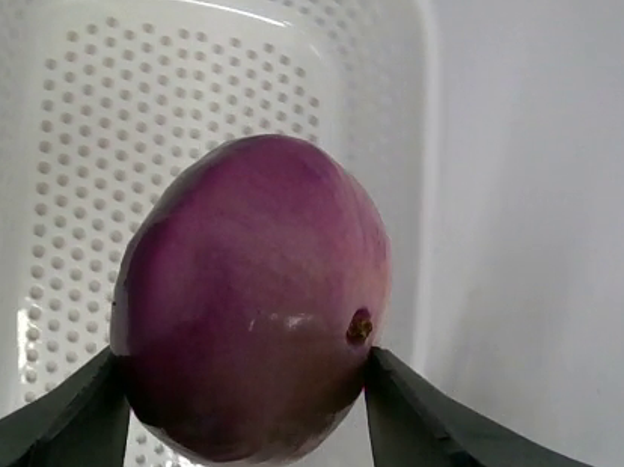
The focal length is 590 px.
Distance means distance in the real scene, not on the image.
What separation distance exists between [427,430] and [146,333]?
0.056 meters

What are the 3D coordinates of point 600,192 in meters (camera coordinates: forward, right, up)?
(0.466, 0.217, 0.030)

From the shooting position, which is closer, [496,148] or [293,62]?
[293,62]

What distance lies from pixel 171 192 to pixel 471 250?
0.330 metres

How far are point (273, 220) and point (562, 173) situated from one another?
1.286 ft

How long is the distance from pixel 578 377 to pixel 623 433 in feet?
0.203

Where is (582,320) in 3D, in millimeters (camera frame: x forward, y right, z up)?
(450, 201, -65)

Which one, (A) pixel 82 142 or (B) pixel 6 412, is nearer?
(B) pixel 6 412

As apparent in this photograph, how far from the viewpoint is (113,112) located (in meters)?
0.345

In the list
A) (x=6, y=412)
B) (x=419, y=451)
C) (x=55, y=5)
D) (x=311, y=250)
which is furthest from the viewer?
(x=55, y=5)

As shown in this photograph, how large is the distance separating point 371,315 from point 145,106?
0.268 m

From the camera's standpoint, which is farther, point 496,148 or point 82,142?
point 496,148

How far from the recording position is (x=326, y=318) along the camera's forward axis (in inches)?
4.58

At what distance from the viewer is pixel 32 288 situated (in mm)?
320

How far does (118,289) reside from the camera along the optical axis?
0.395ft

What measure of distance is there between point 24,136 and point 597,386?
0.432 metres

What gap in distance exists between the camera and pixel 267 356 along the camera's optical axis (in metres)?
0.111

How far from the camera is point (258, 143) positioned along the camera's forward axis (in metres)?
0.130

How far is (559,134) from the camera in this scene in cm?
45.8

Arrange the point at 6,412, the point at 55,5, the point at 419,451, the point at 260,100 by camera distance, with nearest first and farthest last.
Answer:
1. the point at 419,451
2. the point at 6,412
3. the point at 55,5
4. the point at 260,100

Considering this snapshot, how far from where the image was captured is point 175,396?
11.2 centimetres

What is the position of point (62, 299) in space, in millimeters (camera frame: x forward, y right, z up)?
(325, -144, -37)

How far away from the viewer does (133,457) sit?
329mm
